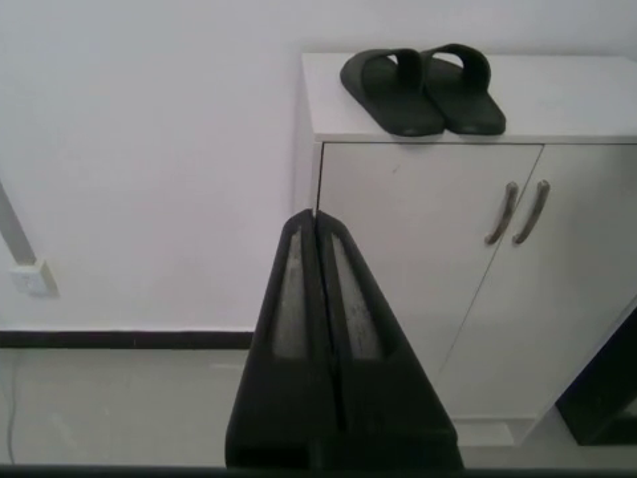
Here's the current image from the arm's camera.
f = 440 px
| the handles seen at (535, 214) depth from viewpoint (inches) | 22.2 |
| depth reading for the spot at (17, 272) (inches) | 33.7 |
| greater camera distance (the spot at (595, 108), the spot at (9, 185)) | spot at (9, 185) |
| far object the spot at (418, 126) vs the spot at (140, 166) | spot at (140, 166) |
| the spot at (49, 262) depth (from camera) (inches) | 34.7 |
